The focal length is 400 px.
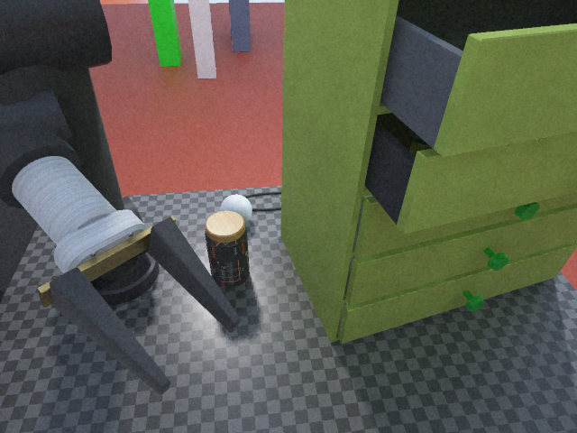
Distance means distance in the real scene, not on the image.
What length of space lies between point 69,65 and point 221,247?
1.042 ft

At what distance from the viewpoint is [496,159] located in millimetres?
339

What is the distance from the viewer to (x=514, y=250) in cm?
58.4

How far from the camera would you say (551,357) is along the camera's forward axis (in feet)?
1.950

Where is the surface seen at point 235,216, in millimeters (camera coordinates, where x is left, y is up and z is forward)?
(83, -1, 627)

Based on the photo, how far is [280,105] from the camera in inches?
104.00

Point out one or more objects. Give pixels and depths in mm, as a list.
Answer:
- jar [227,248]: 608 mm
- ball [237,206]: 752 mm

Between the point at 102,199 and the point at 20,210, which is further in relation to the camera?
the point at 20,210

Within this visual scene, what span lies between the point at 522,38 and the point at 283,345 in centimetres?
49.0

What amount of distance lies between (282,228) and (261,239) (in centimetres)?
5.2

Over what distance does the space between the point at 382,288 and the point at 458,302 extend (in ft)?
0.605

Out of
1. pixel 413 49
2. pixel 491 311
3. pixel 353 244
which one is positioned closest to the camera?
pixel 413 49

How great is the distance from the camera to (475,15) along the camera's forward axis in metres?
0.505

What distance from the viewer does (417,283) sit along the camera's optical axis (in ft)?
1.814

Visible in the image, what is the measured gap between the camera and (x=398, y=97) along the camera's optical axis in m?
0.332

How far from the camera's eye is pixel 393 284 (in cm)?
53.3

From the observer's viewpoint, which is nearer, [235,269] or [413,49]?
[413,49]

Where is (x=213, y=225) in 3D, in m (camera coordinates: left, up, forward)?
(0.115, -0.014, 0.610)
